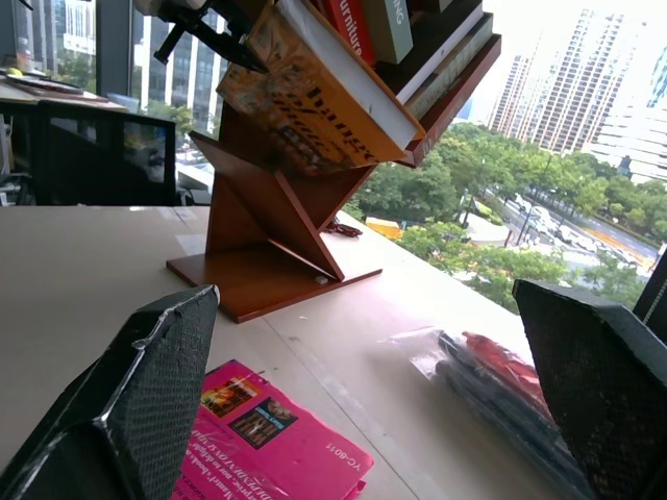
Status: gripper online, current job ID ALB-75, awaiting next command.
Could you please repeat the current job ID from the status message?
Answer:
ALB-75
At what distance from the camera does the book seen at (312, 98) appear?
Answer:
13.6 inches or so.
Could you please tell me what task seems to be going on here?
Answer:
Handling books at a shelf
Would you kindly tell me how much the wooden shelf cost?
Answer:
I'm afraid I can't tell the shelf's price from a photo.
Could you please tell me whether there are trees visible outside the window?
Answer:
Yes, there are green trees outside the window.
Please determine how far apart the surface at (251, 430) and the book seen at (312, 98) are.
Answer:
Close to 10.4 inches.
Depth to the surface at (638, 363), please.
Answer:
I'd say 2.4 inches.
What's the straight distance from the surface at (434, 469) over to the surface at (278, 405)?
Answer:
Somewhere around 5.0 inches.
